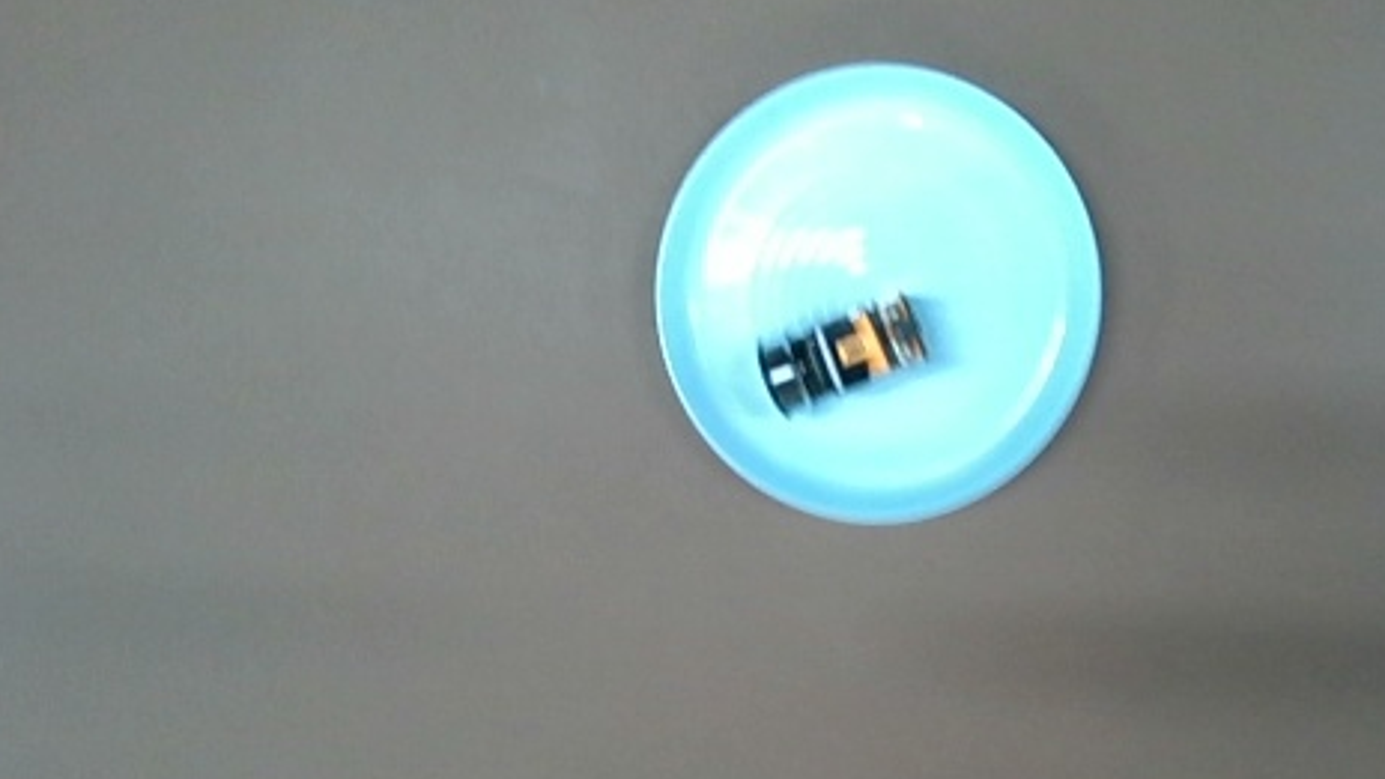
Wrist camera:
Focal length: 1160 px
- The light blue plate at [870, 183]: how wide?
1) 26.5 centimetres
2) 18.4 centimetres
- 2) 18.4 centimetres
